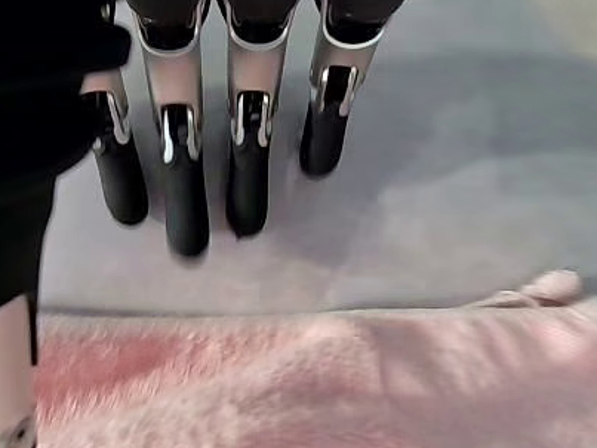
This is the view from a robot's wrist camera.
> Would you say point (129, 52) sits under 1 inch away from the camera? Format: JSON
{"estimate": false}
> How far is point (6, 408) from me, looking through this camera, in inches? Format: JSON
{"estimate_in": 2.8}
> Depth of point (120, 37) from the viewer, in inches? Format: JSON
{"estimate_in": 2.5}
> At what distance from the camera does point (51, 180) appear, in inches? Format: JSON
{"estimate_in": 2.4}
> From the viewpoint of this shot, is point (28, 371) under 2 inches away? Format: JSON
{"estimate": false}
